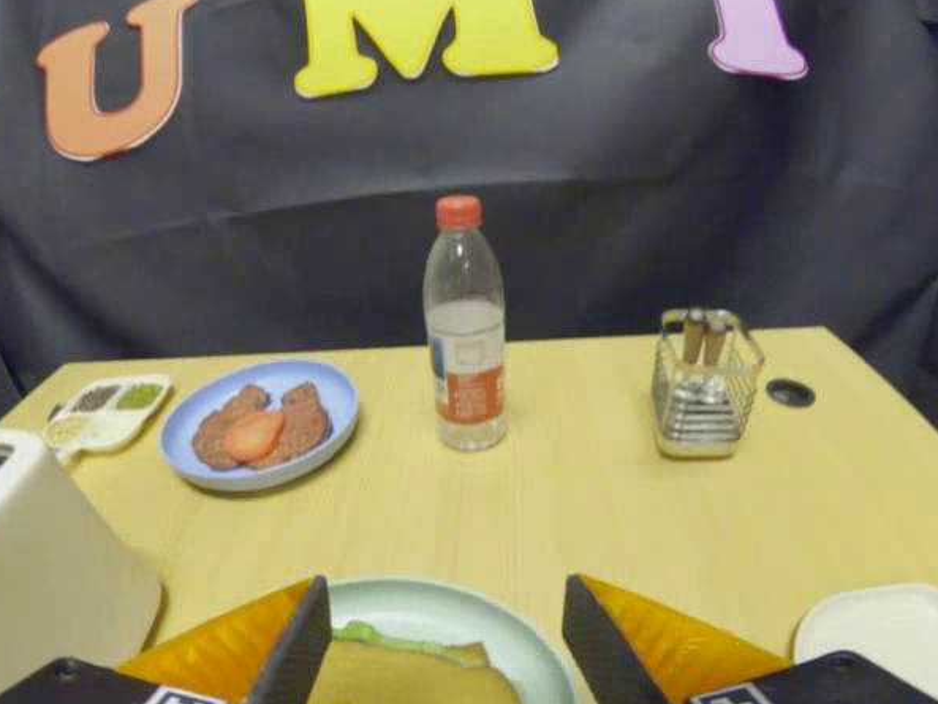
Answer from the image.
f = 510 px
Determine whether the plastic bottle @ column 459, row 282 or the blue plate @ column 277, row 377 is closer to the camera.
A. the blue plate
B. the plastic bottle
B
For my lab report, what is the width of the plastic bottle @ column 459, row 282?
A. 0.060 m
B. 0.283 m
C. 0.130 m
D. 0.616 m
A
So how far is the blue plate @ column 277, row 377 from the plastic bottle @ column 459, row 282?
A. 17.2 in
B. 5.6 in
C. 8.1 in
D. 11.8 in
D
